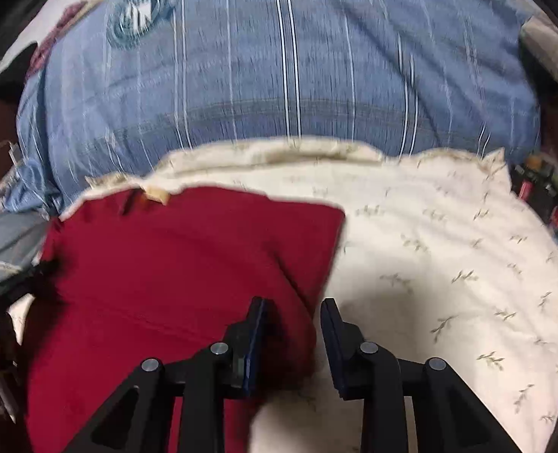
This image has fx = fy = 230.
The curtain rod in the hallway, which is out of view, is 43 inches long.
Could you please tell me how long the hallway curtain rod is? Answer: 43 inches
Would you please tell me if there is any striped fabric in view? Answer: Yes, there is.
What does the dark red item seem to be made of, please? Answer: Soft fabric
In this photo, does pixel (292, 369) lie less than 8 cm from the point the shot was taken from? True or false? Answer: False.
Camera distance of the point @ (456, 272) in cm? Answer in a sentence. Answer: Its depth is about 14.0 cm.
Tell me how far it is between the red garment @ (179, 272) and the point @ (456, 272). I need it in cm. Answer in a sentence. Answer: That's roughly 20.7 cm.
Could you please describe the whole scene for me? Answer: A dark red piece of cloth, which looks like a garment, lies draped over a pale surface covered in floral-patterned fabric. Behind it is blue fabric with light stripes, and black gripper parts show at the edges of the view.
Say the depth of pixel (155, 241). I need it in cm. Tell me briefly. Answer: Close to 17.5 cm.
